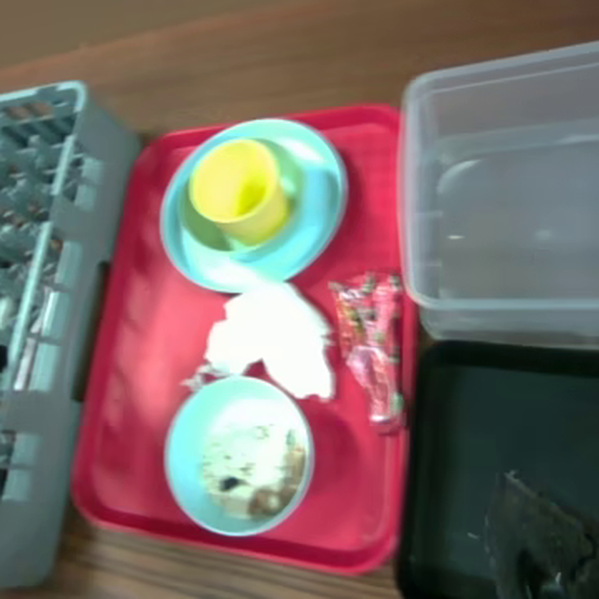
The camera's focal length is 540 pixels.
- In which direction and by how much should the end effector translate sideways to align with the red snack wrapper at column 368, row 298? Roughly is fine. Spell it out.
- twelve centimetres right
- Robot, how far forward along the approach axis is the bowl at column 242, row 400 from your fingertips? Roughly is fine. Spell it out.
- thirty-one centimetres
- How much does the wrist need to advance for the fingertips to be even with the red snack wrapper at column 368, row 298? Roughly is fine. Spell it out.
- thirty-five centimetres
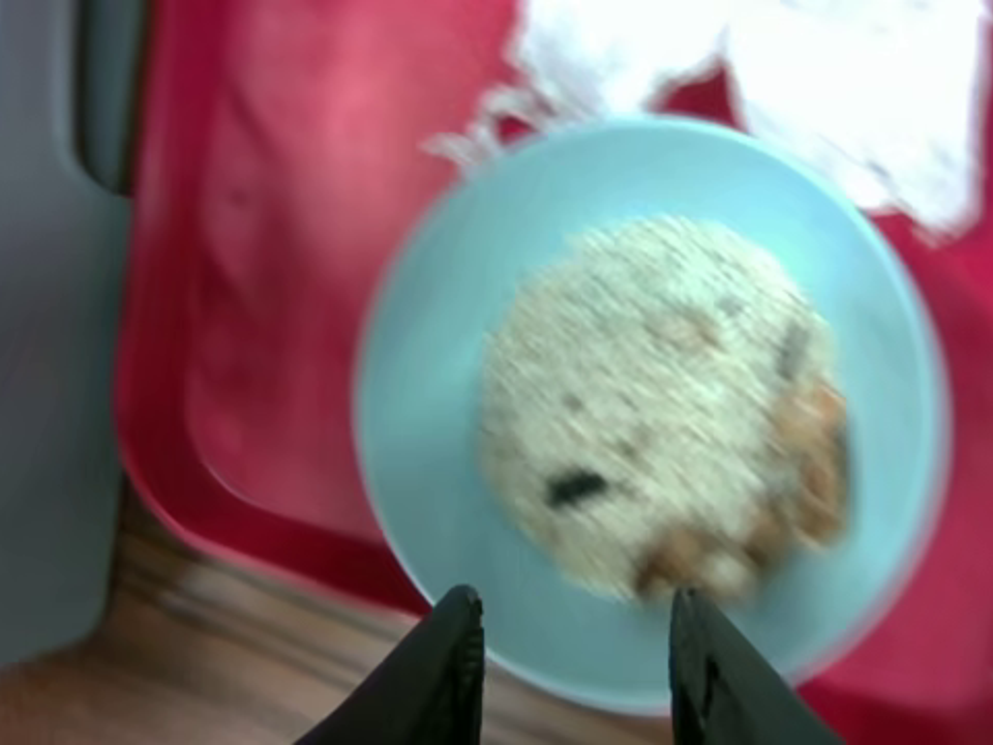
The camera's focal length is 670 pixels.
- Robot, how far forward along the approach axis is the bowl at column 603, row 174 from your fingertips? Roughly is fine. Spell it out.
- nine centimetres
